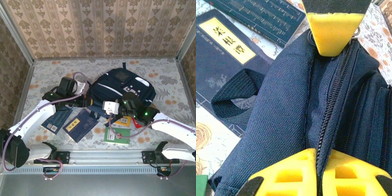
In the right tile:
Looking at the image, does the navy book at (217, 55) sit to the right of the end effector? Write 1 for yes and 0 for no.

0

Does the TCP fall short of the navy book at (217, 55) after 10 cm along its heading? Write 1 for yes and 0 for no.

1

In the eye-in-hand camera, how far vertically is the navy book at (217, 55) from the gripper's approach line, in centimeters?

up 1.6

